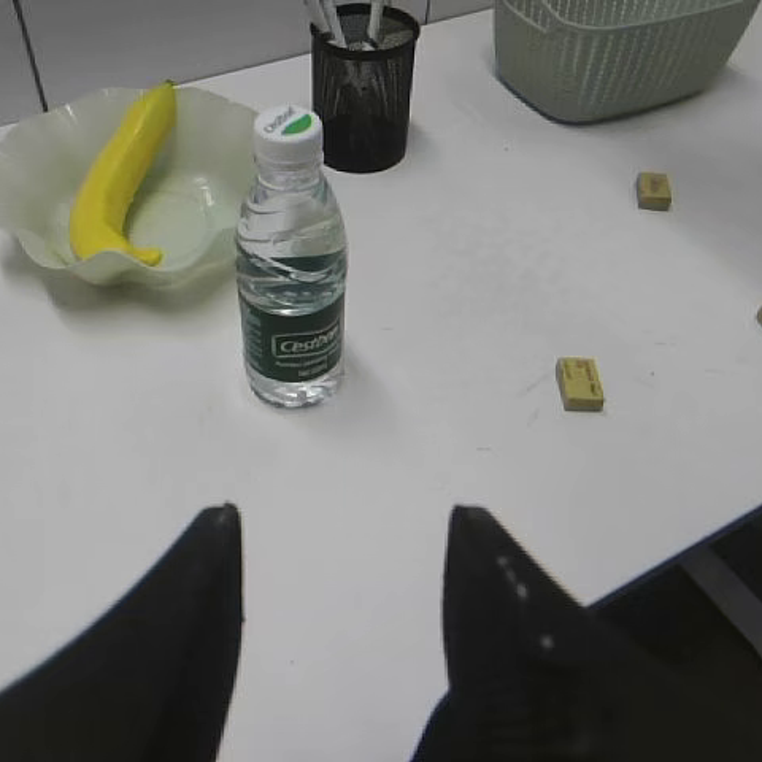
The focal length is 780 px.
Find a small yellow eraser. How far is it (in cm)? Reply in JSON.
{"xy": [580, 381], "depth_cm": 46.1}
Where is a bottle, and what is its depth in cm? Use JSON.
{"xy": [289, 230], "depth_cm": 37.0}
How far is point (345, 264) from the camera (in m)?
0.40
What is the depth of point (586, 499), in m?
0.42
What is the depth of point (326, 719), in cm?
34.0
